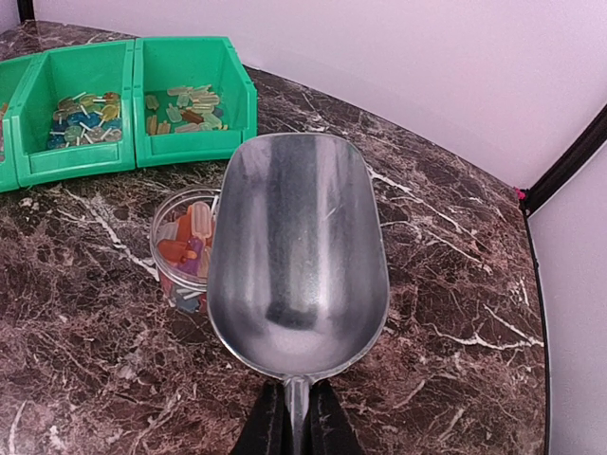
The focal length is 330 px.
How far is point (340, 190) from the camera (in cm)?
12.3
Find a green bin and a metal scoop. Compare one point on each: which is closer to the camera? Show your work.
Green bin: at (193, 61), depth ≈ 36.7 cm
Metal scoop: at (298, 296), depth ≈ 10.9 cm
Compare the depths: 10.9 < 36.7
Answer: metal scoop
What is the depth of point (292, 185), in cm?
12.6
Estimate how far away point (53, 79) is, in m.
0.296
